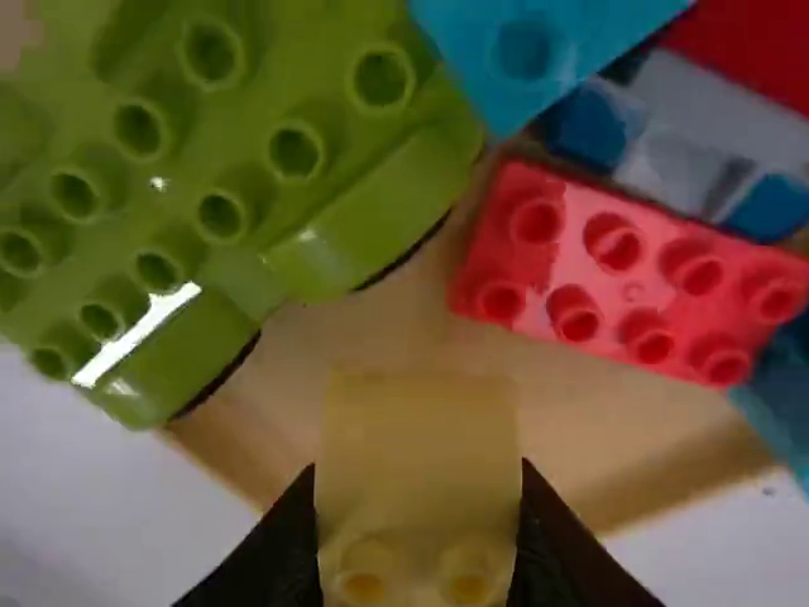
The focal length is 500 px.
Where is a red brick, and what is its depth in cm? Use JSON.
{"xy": [620, 278], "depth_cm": 9.0}
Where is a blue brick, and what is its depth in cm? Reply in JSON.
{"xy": [530, 49], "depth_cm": 5.6}
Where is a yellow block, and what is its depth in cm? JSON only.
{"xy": [417, 435], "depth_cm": 7.6}
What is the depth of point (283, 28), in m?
0.063
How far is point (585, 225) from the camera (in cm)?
8.5
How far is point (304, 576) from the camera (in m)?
0.061
